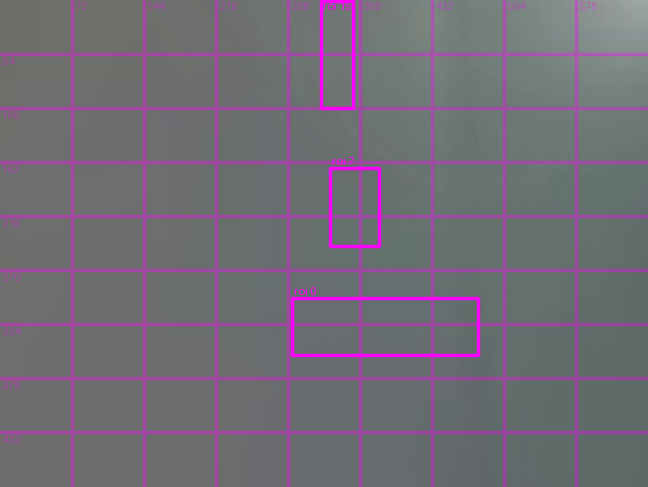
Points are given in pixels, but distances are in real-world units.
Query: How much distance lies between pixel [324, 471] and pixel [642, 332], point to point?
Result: 241 mm
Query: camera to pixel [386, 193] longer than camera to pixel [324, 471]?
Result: yes
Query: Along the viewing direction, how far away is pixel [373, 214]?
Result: 637 mm
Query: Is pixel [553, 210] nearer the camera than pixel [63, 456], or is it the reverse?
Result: pixel [63, 456]
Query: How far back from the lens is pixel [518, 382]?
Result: 648 mm
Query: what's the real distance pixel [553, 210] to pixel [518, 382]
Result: 117 mm
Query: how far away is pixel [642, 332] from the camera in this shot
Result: 711 mm
